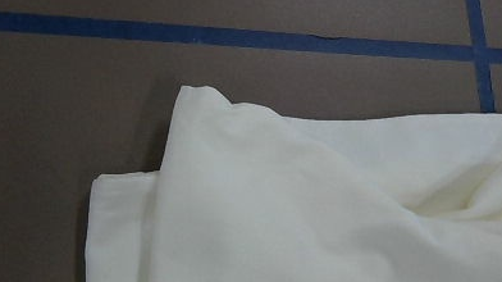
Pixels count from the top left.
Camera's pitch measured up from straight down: 18 deg
